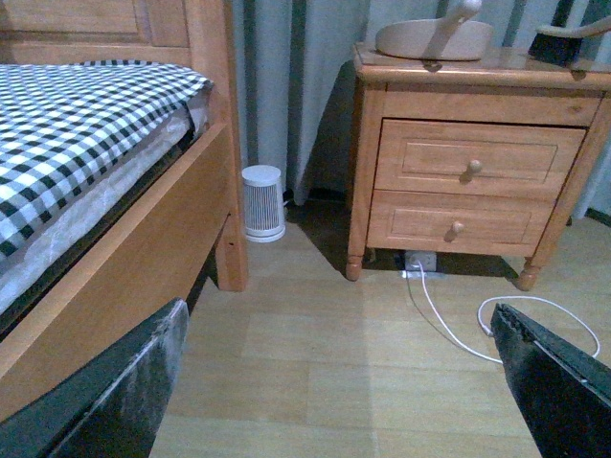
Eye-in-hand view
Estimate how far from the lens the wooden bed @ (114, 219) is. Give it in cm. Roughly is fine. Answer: 38
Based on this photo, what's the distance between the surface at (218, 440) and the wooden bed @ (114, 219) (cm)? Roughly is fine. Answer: 41
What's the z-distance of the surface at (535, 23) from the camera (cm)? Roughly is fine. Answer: 88
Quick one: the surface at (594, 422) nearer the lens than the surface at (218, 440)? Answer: Yes
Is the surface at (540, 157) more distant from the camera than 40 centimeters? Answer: Yes
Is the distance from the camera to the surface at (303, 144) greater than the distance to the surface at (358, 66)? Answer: Yes
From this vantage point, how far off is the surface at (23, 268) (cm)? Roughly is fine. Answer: 26
